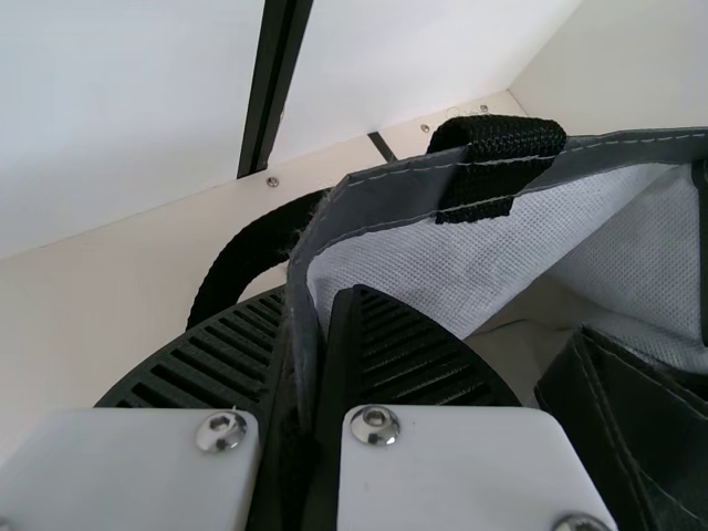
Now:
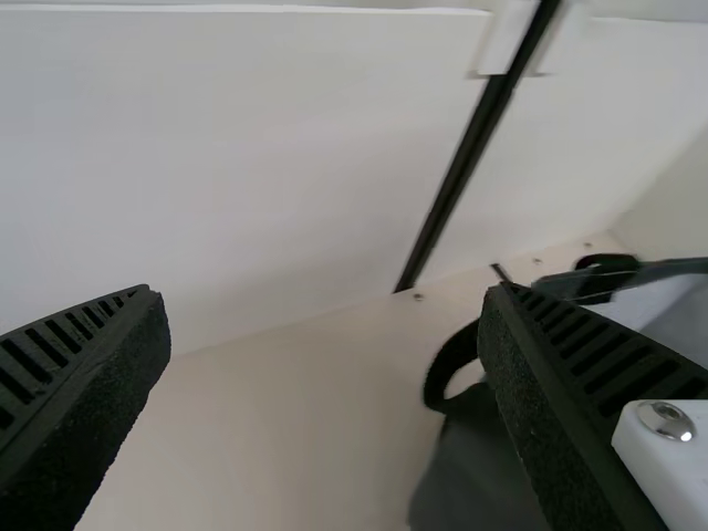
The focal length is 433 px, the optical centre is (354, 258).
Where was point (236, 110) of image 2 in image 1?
out of view
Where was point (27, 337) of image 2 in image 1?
on the gripper
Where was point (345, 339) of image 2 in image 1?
[168, 246]
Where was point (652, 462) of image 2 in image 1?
on the gripper
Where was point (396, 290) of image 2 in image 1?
[243, 173]
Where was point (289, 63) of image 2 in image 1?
out of view
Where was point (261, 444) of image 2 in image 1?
[41, 406]
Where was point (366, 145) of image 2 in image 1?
out of view
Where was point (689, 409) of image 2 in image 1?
on the gripper
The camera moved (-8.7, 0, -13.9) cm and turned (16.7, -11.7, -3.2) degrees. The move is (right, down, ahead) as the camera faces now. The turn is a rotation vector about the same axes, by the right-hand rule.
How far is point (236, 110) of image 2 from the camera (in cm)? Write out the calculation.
Match in image 1: out of view, so can't triangulate
Depth ≈ 31.1 cm
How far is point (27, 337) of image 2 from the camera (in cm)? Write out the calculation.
Match in image 1: it moves with the camera, so can't triangulate
Depth ≈ 8.6 cm
